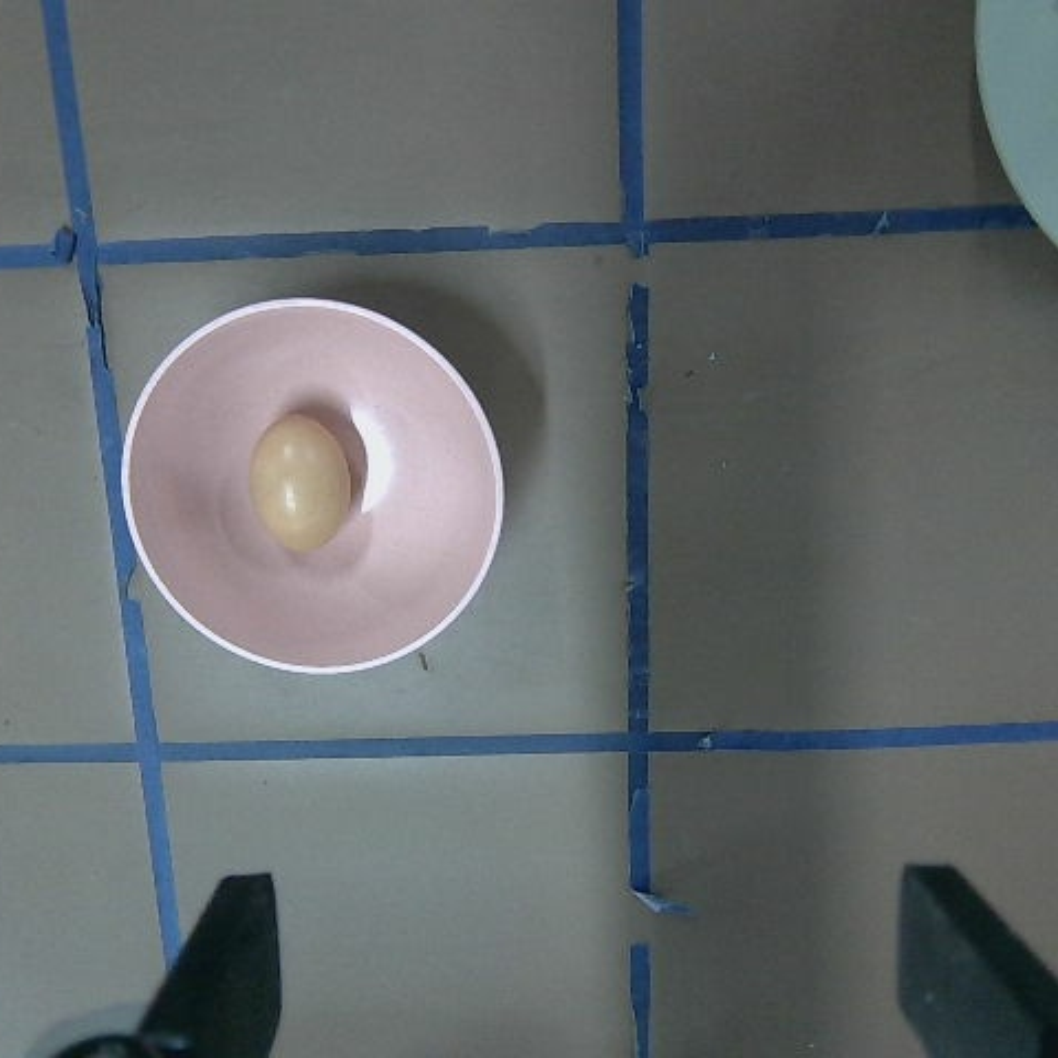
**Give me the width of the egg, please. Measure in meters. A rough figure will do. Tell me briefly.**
0.05 meters wide.

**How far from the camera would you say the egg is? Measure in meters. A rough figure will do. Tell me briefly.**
Somewhere near 0.43 meters.

